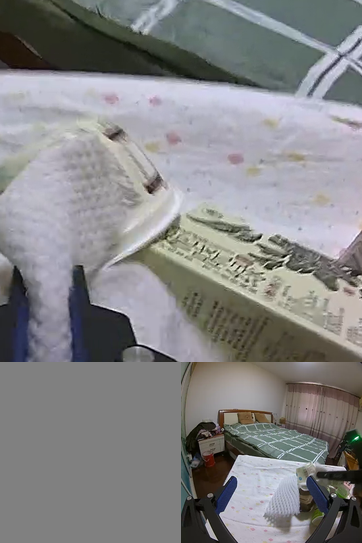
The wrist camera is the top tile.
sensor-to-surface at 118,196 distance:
145 mm
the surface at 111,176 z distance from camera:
146 mm
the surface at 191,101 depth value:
265 mm
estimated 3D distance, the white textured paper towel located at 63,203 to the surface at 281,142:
171 mm
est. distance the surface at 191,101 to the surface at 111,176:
133 mm
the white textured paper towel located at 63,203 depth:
125 mm
